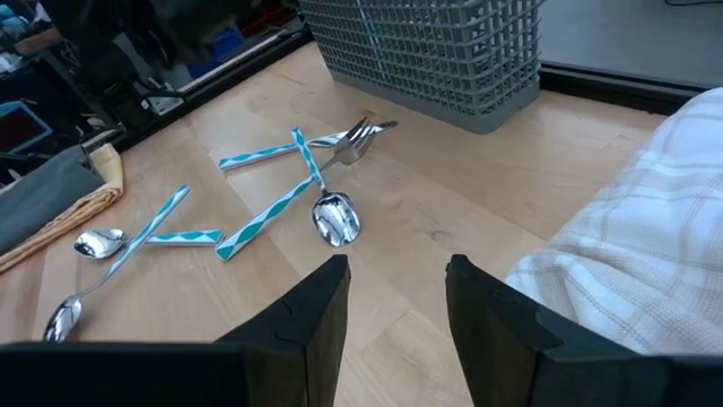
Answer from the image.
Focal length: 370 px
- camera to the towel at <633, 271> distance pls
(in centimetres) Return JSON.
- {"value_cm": 17.2}
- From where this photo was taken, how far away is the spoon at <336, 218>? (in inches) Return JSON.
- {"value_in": 12.1}
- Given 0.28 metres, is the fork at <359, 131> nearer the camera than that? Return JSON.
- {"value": false}
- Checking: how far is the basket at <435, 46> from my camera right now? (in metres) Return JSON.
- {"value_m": 0.320}
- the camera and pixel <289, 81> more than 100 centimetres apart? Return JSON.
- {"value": false}
